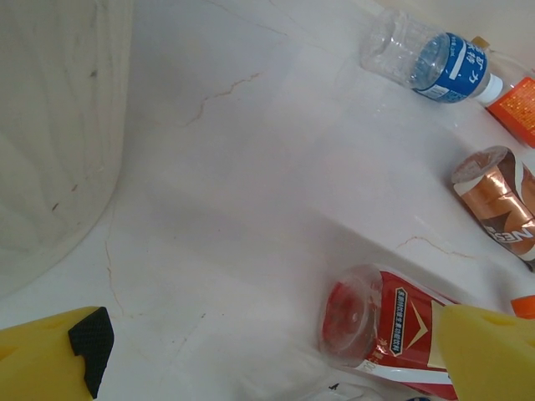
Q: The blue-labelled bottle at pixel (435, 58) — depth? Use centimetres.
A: 33.6 centimetres
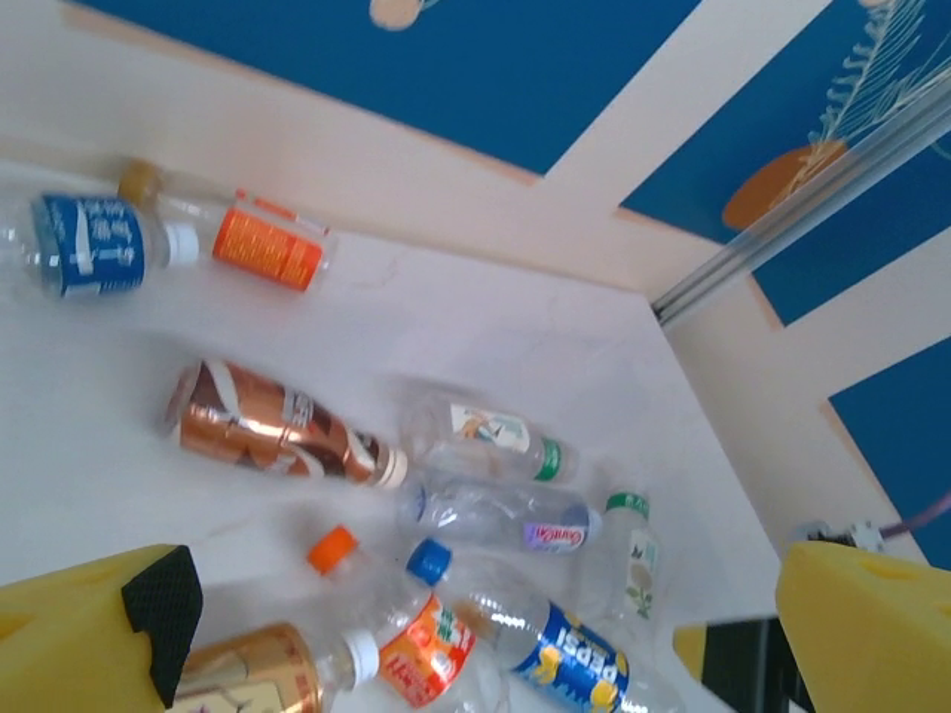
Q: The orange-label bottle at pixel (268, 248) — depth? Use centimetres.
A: 44.5 centimetres
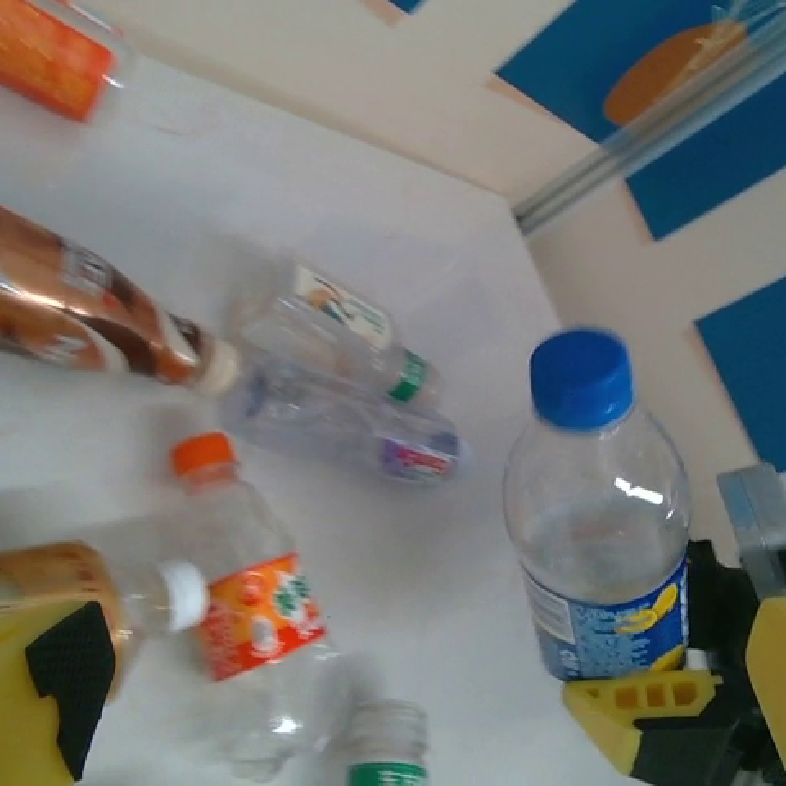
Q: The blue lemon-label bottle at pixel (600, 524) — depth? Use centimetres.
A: 22.1 centimetres
